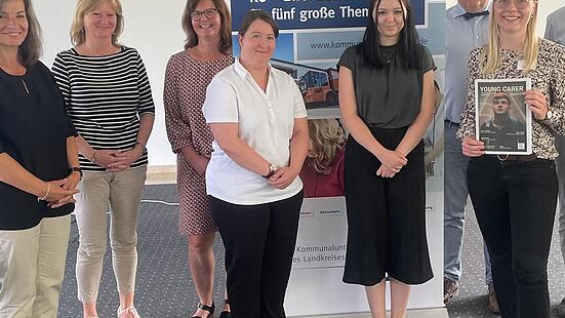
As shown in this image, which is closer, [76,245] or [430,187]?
[430,187]

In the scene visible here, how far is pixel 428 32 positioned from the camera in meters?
2.87

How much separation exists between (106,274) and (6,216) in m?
1.69

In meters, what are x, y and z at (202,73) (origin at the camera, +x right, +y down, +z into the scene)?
(-0.36, -0.39, 2.85)

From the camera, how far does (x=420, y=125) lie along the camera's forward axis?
2608 millimetres

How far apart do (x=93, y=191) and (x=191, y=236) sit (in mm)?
492

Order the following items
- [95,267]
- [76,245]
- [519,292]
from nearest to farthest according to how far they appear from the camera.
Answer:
[519,292] → [95,267] → [76,245]

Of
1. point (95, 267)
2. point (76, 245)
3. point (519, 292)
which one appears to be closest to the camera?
point (519, 292)

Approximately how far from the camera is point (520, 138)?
2.31 m

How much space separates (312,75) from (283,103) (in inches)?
14.1

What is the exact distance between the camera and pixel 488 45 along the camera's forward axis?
95.6 inches

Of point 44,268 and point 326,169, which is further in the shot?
point 326,169

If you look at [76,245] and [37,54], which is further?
[76,245]

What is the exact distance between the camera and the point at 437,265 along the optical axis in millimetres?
3092

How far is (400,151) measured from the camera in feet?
8.50

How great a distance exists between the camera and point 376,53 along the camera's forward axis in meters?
2.60

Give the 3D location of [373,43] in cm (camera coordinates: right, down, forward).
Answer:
(38, -48, 260)

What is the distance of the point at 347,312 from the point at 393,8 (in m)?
1.50

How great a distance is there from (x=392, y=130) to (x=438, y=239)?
745 millimetres

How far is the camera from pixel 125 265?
3.04 meters

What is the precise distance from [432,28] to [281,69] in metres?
0.72

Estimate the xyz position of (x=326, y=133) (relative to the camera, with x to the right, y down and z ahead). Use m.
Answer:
(0.21, -0.12, 2.92)

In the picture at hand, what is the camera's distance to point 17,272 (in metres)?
2.34
